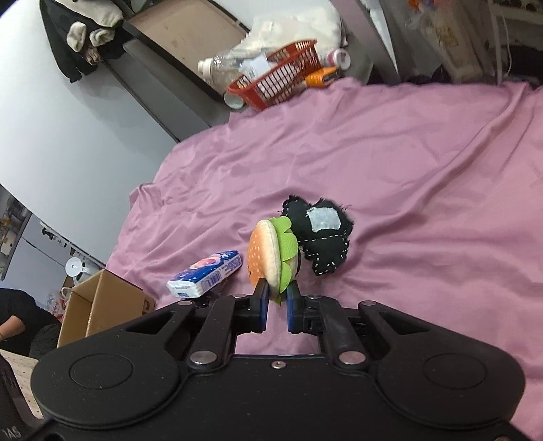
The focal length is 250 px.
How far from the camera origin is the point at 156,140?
142.2cm

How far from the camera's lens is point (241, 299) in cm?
10.0

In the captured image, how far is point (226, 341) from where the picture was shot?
0.064 meters

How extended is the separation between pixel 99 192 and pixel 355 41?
140.0 cm

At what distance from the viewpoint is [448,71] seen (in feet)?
1.479

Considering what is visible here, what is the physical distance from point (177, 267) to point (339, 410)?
0.329 metres

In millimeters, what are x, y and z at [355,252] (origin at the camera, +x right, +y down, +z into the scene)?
(62, 23, 194)

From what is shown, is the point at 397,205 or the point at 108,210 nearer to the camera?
the point at 397,205

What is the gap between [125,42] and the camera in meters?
0.812

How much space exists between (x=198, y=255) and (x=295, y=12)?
0.801m

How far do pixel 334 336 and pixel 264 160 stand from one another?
1.034 feet

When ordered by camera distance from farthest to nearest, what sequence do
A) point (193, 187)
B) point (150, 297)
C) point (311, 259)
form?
1. point (193, 187)
2. point (150, 297)
3. point (311, 259)

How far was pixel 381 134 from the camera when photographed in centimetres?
25.3

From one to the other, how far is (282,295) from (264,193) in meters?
0.199

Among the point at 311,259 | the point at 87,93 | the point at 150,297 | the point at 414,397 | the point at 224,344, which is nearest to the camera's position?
the point at 414,397

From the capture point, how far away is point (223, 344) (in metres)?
0.062

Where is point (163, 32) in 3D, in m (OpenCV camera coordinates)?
(-0.340, -0.566, 0.534)

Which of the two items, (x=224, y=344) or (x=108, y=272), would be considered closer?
(x=224, y=344)

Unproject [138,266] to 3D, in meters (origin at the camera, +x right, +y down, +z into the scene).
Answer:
(-0.239, 0.074, 0.385)

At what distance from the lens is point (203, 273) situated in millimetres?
233

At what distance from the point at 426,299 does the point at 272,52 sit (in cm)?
63.7

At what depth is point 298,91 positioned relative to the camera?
462 mm

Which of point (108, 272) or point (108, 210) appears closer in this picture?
point (108, 272)
